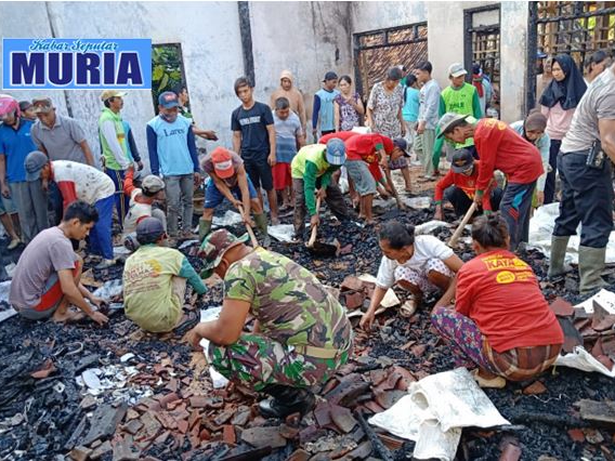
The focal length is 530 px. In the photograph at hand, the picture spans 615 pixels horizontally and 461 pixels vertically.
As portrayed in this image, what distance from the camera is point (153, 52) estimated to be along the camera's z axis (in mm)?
10524

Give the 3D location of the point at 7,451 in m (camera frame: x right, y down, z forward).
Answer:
(-1.89, 1.40, 3.33)

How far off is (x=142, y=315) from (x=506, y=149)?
3663 millimetres

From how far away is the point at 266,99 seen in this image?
37.7 ft

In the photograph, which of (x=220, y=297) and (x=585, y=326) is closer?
(x=585, y=326)

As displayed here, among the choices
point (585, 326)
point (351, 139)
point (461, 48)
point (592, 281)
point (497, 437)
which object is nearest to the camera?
point (497, 437)

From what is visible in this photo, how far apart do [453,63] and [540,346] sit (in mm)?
8271

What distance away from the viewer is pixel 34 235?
21.7 feet

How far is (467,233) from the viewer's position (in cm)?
625

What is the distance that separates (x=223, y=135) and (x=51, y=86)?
3.39 m

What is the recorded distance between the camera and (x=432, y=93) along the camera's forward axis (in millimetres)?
8950

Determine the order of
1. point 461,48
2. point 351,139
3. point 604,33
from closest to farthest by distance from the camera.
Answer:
point 351,139, point 604,33, point 461,48

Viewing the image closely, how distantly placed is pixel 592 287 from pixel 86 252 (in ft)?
19.0

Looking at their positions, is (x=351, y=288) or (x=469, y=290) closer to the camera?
(x=469, y=290)

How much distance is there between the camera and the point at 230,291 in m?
2.89

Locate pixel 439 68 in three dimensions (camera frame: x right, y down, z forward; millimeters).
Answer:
(2652, -3263, 10596)

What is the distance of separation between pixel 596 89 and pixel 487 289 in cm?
206

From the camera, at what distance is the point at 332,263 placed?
6.06 metres

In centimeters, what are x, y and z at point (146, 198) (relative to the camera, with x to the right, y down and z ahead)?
(-188, -37, 617)

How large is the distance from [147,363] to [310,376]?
69.8 inches

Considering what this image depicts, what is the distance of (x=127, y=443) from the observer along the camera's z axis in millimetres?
3268

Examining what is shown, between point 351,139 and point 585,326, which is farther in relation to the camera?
point 351,139

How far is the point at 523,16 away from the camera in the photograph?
844 centimetres
